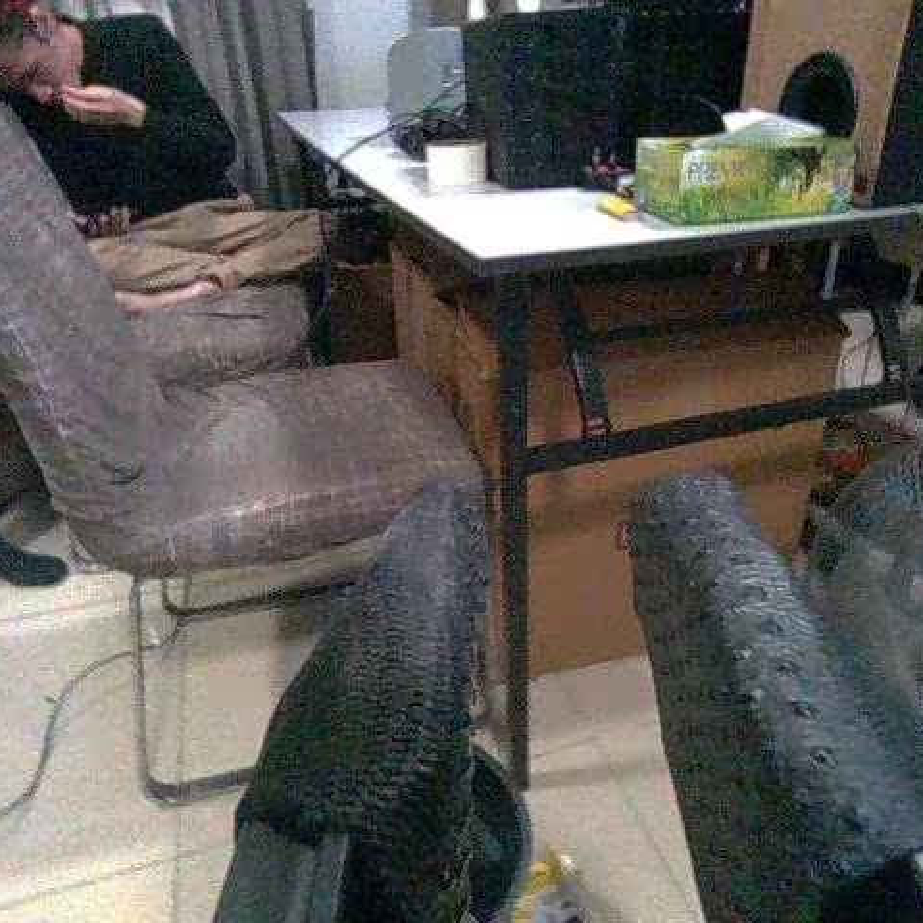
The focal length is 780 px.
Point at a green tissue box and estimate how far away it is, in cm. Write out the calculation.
Position in the image: (743, 170)
Opposite edges: (636, 181), (854, 161)
Apparent span = √((854 - 636)² + (181 - 161)²) = 219 px
True span ≈ 20.5 cm
Distance from the camera = focal length · true span / apparent span = 780 · 20.5 / 219 = 73.0 cm
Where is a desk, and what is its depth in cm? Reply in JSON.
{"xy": [641, 220], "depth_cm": 75.8}
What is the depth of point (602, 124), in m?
0.896
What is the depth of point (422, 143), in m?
1.146
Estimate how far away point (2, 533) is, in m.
1.435
